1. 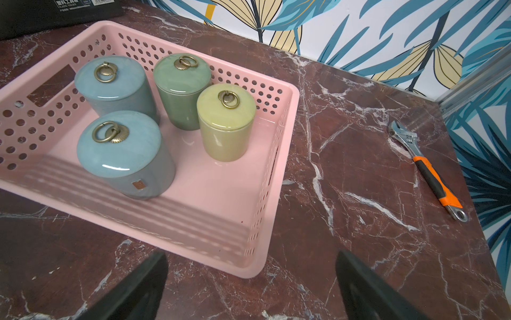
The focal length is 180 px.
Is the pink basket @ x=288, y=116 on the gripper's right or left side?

right

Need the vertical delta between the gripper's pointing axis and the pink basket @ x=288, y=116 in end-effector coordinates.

up 2.3 cm

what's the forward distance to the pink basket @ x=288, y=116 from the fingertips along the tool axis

19.1 cm

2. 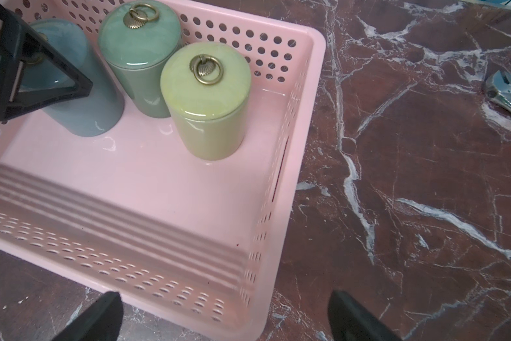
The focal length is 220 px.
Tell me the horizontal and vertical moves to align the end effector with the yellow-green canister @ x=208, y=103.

left 1.5 cm, up 5.9 cm

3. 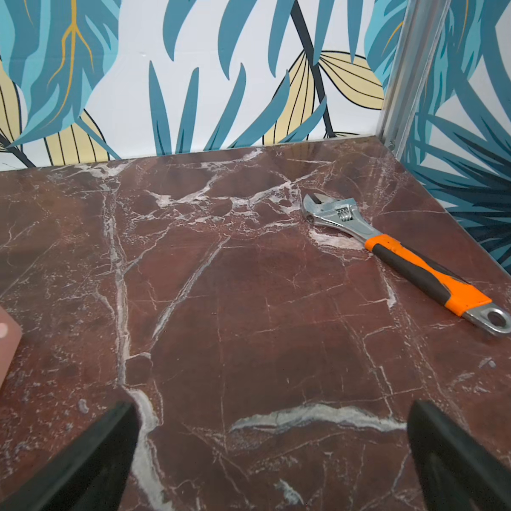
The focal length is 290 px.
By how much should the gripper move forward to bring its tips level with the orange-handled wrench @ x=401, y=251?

16.8 cm

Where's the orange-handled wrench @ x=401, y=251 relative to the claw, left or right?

right

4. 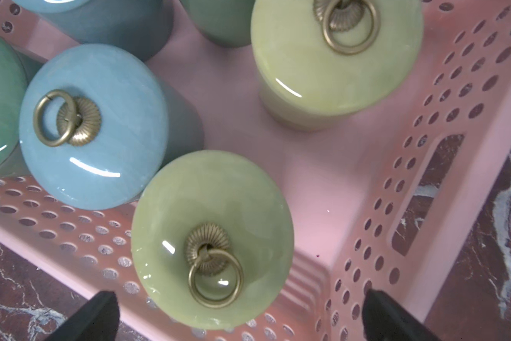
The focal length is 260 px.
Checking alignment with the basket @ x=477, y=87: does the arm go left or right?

right

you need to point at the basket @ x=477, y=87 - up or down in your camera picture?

up

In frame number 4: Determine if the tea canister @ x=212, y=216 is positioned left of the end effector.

yes

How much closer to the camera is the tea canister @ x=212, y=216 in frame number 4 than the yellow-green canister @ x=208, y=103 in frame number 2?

5.9 cm

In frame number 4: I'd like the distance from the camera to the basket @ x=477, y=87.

14.0 cm

